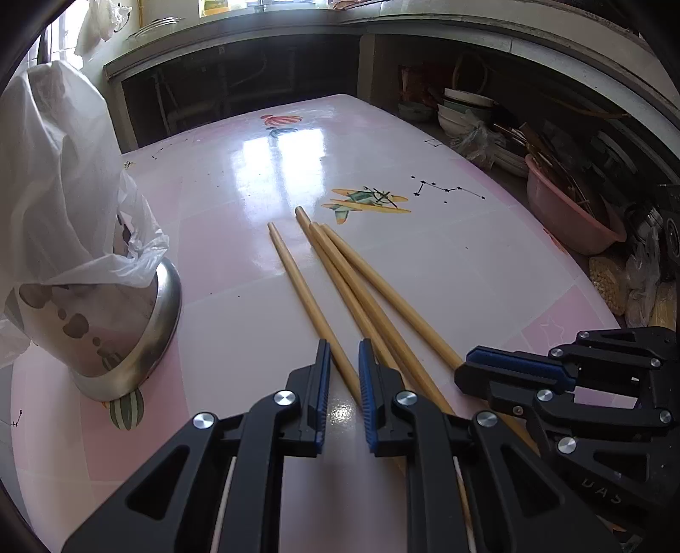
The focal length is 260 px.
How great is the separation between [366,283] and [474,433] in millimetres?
109

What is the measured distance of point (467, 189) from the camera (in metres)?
0.23

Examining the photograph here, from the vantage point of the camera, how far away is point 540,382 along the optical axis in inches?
3.21

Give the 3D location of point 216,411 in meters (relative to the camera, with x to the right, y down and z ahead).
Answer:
(-0.062, 0.061, 0.109)

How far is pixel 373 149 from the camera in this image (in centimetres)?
27.5

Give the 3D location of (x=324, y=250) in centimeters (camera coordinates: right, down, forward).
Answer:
(-1.0, -2.4, 17.0)

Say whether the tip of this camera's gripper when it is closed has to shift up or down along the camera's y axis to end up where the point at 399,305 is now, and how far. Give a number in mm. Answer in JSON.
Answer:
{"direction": "up", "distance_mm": 24}

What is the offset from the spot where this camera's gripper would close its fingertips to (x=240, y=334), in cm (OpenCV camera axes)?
(-5.5, -0.8, 0.5)

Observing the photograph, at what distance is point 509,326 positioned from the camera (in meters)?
0.14

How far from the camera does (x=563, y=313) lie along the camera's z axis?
145 millimetres

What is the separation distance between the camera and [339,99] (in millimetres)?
440

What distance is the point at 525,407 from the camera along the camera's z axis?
0.08 meters

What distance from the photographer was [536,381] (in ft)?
0.27

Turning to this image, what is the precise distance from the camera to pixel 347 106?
0.40 metres

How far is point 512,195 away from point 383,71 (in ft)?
2.06

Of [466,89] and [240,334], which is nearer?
[240,334]

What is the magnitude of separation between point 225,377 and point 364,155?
255mm

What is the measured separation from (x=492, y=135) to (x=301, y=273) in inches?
23.81

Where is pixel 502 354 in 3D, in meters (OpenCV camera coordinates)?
(0.079, 0.033, 0.107)

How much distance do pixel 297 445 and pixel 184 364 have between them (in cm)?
9.3

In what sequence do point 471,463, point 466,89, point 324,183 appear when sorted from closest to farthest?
point 471,463
point 324,183
point 466,89

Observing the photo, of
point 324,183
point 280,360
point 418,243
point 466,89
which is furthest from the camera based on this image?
point 466,89

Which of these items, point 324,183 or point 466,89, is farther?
point 466,89

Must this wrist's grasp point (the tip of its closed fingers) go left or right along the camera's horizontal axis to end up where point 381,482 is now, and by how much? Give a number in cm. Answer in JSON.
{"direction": "right", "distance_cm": 1.9}

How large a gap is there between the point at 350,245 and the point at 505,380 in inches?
4.99

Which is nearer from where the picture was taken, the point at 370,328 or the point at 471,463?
the point at 471,463

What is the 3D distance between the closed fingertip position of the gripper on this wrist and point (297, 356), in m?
0.02
